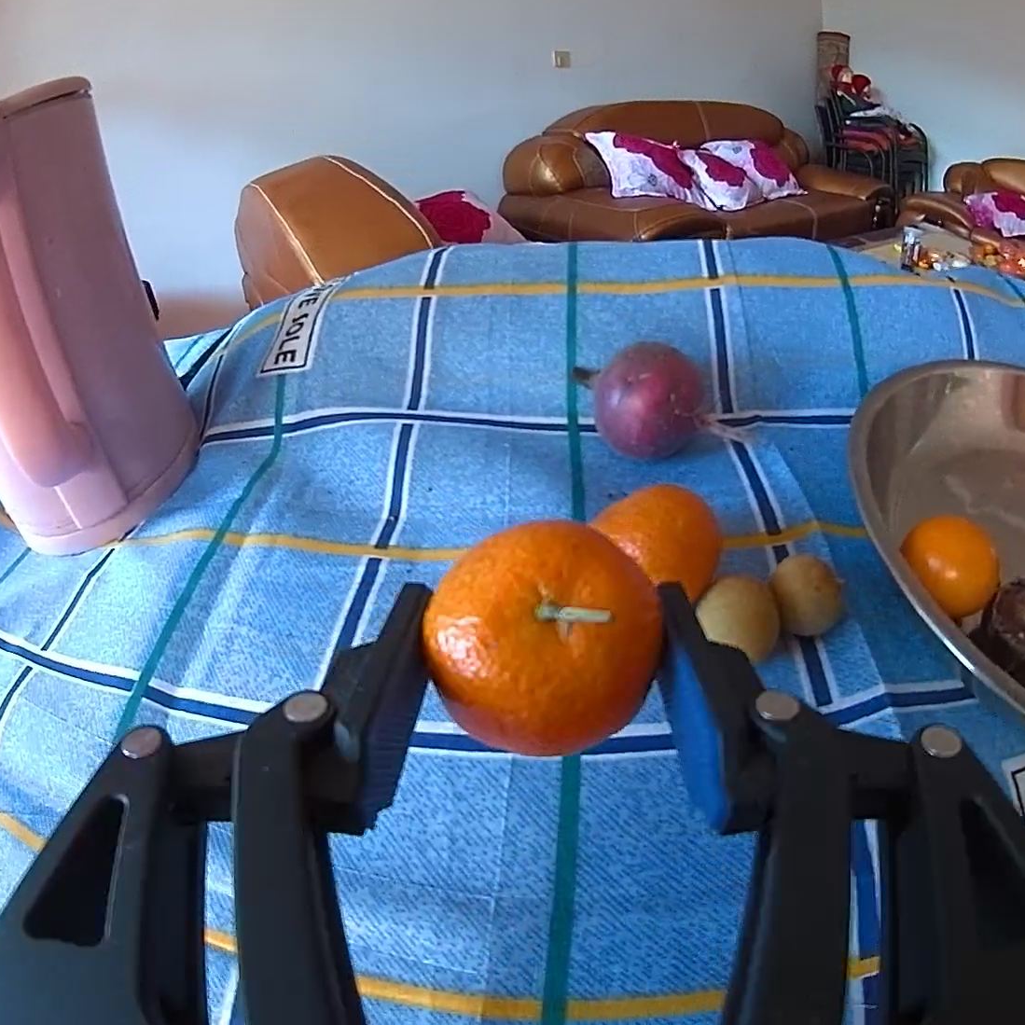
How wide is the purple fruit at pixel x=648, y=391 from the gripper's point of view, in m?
It measures about 0.050 m.

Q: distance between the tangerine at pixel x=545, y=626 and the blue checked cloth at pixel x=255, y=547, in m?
It's about 0.177 m.

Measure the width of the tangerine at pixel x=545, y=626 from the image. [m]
Best guess: 0.043 m.

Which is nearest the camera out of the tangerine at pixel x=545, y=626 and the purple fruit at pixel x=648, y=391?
The tangerine is closest.

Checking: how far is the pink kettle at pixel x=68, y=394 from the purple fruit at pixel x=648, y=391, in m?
Straight line: 0.260 m.

